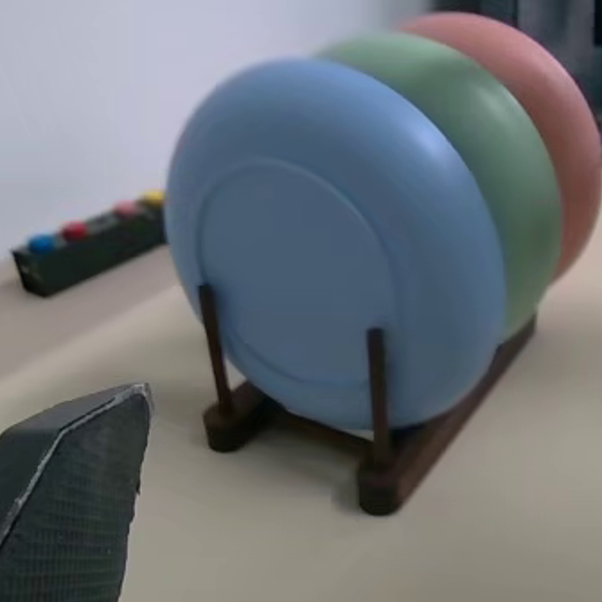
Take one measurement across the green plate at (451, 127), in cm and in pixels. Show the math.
Real size: about 14.9 cm
Edges: (389, 33), (552, 279)
Size in the image = sqrt((552 - 389)^2 + (279 - 33)^2) = 295 px
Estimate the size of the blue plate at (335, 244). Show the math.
Real size: about 17.6 cm
Edges: (225, 85), (448, 407)
Size in the image = sqrt((448 - 225)^2 + (407 - 85)^2) = 392 px
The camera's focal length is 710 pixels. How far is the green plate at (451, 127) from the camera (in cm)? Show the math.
Depth = focal length * real size / size in the image = 710 * 14.9 / 295 = 35.9 cm
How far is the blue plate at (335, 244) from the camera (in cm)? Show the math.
Depth = focal length * real size / size in the image = 710 * 17.6 / 392 = 31.9 cm
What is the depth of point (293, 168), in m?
0.296
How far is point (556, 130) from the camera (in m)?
0.382
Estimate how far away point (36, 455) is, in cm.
7.2
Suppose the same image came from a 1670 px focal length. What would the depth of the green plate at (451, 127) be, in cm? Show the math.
Depth = focal length * real size / size in the image = 1670 * 14.9 / 295 = 84.3 cm
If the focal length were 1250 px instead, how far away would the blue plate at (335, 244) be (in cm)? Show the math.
Depth = focal length * real size / size in the image = 1250 * 17.6 / 392 = 56.1 cm
